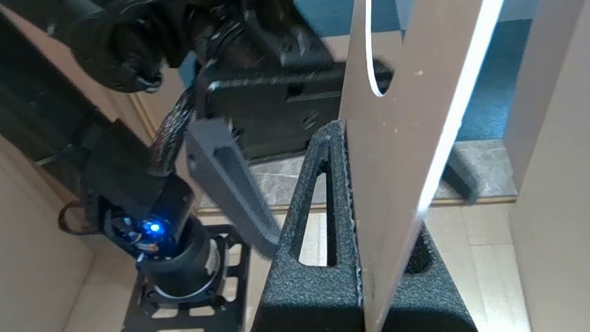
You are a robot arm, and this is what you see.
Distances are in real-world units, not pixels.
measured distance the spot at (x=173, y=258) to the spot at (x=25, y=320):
77 cm
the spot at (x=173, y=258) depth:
47 cm
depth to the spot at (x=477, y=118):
140 cm
